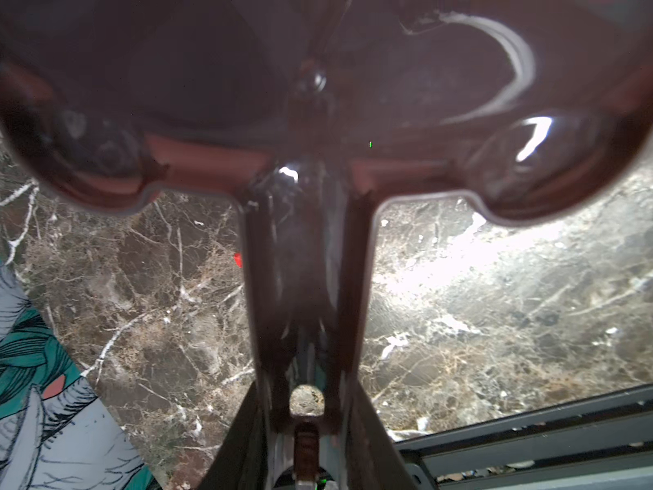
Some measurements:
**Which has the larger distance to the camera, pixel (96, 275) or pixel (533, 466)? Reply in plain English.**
Pixel (96, 275).

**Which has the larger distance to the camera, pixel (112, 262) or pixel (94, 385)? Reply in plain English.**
Pixel (94, 385).

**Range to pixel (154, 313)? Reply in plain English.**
The camera is 28.3 centimetres from pixel (154, 313).

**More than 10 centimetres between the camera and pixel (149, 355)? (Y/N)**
Y

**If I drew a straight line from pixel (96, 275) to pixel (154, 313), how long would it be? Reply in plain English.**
They're about 7.9 centimetres apart.

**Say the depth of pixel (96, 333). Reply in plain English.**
31.4 centimetres.

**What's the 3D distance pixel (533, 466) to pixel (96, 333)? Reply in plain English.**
I'd say 45.4 centimetres.

